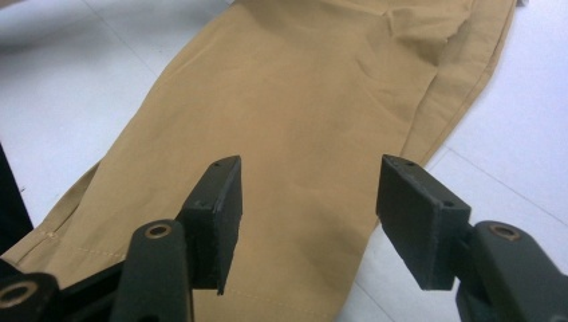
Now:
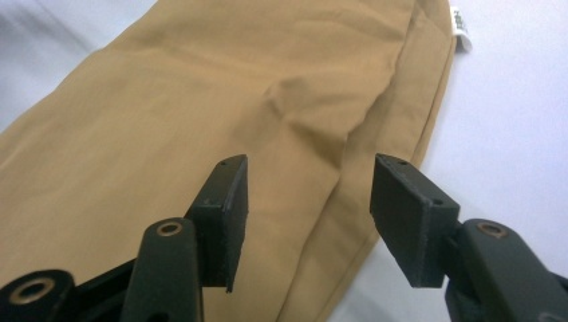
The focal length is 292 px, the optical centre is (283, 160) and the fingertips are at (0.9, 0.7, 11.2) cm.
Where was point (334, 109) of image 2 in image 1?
[434, 25]
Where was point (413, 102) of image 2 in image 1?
[486, 31]
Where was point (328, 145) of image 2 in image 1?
[432, 47]
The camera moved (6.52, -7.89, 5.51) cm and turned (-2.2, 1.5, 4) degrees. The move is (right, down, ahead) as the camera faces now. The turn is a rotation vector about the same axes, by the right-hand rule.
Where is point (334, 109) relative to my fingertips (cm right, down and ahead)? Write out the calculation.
Match in image 1: (434, 25)
Lens distortion: small
Without the rotation = (434, 25) rotated by (2.2, -1.5, -4) degrees = (417, 3)
Disparity in y = 3 - 109 = -106 px
Pixels from centre = 3 - 160 = -157 px
Depth = (focal length * move down - pixels from centre * move ahead) / disparity = (292 * (-7.89) - (-157) * 5.51) / (-106) = (-2303.88 - (-865.07)) / (-106) = -1438.81 / (-106) = 13.6 cm
Right of the camera = (x - centre x) * depth / focal length = (334 - 283) * 13.6 / 292 = 2.4 cm
Down from the camera = (y - centre y) * depth / focal length = (109 - 160) * 13.6 / 292 = -2.4 cm
From the fingertips = (right, down, depth) - fingertips = (2.4, -2.4, 13.6) - (0.9, 0.7, 11.2) = (1.5, -3.1, 2.4) cm
Between the fingers? no
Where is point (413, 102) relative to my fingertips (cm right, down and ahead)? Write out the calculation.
Match in image 1: (486, 31)
Lens distortion: small
Without the rotation = (486, 31) rotated by (2.2, -1.5, -4) degrees = (469, 6)
Disparity in y = 6 - 102 = -96 px
Pixels from centre = 6 - 160 = -154 px
Depth = (focal length * move down - pixels from centre * move ahead) / disparity = (292 * (-7.89) - (-154) * 5.51) / (-96) = (-2303.88 - (-848.54)) / (-96) = -1455.34 / (-96) = 15.2 cm
Right of the camera = (x - centre x) * depth / focal length = (413 - 283) * 15.2 / 292 = 6.8 cm
Down from the camera = (y - centre y) * depth / focal length = (102 - 160) * 15.2 / 292 = -3.0 cm
From the fingertips = (right, down, depth) - fingertips = (6.8, -3.0, 15.2) - (0.9, 0.7, 11.2) = (5.9, -3.7, 4.0) cm
Between the fingers? no
